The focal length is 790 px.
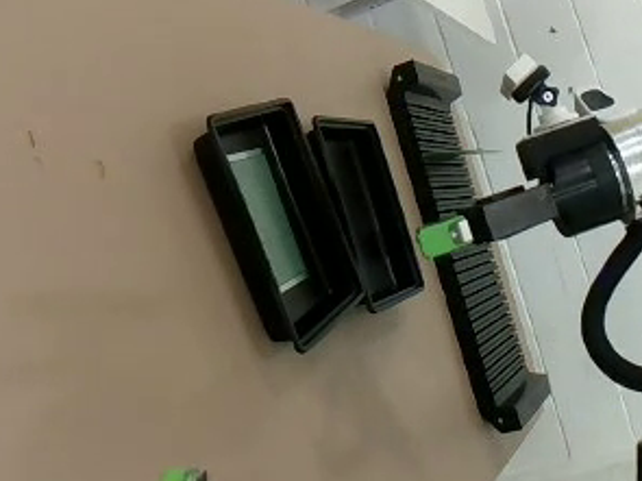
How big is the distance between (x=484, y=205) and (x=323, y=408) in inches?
8.42

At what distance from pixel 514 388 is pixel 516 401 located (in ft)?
0.170

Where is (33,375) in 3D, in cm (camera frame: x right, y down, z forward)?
(-15.6, 7.2, 40.3)

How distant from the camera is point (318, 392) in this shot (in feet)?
2.104

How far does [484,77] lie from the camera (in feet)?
6.984

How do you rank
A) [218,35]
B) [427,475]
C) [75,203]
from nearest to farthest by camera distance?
[75,203], [218,35], [427,475]

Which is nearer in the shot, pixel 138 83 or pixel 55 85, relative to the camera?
pixel 55 85

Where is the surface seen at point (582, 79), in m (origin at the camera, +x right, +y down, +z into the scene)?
(0.692, -0.435, 1.995)

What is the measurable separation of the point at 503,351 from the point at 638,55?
4.130ft

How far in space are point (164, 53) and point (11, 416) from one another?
0.313 meters

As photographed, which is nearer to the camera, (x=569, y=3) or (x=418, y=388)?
(x=418, y=388)

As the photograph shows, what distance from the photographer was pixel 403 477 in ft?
2.367

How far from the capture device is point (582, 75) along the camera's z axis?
6.541ft

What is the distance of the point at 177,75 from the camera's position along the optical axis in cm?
59.7

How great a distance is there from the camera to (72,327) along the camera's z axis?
1.435ft

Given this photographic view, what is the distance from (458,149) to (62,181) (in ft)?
2.349

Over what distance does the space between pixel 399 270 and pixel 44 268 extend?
0.454 metres

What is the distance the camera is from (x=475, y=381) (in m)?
0.936

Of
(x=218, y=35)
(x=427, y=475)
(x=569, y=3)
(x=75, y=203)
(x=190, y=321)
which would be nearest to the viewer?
(x=75, y=203)

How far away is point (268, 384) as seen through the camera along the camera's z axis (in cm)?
58.8

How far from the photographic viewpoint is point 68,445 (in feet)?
1.334

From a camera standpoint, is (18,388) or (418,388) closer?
(18,388)

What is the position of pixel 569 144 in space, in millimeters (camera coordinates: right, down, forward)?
(189, -74, 580)
